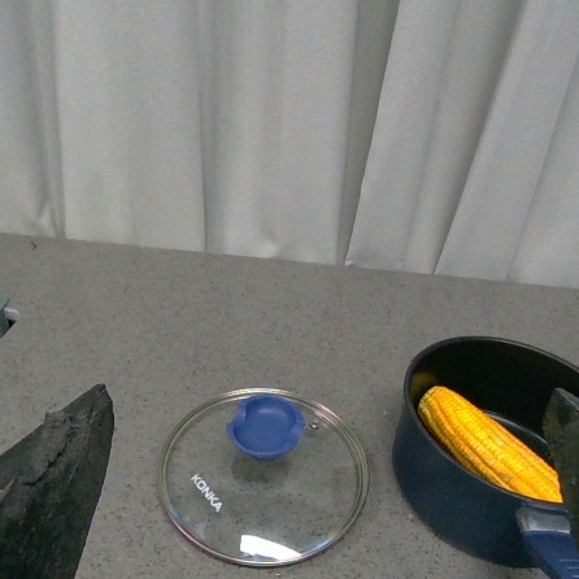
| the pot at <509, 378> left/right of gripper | right |
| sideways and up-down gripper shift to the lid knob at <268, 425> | 2 centimetres to the left, then 22 centimetres down |
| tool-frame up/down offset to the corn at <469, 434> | 21 centimetres down |
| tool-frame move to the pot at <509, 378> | 20 centimetres to the right, then 22 centimetres down, then 29 centimetres forward |
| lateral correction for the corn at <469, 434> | right |
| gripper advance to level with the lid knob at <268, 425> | 23 centimetres |
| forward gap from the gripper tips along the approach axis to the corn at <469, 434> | 21 centimetres |
